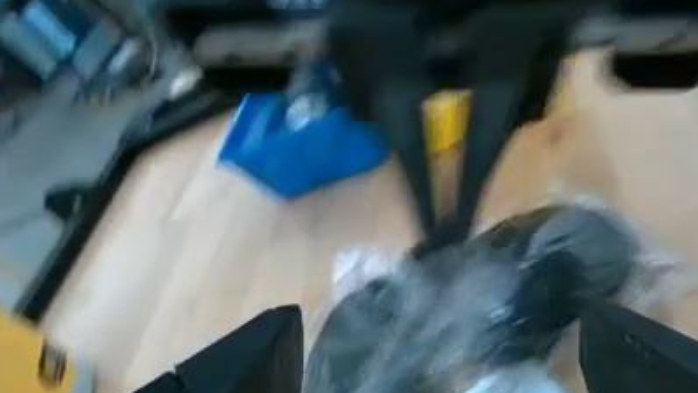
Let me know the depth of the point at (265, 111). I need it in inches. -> 17.8 in
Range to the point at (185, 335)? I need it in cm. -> 38.4 cm
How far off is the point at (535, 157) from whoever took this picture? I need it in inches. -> 12.5 in
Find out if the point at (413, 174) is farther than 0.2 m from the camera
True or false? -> false
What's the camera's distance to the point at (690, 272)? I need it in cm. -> 21.9 cm
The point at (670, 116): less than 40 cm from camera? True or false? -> true
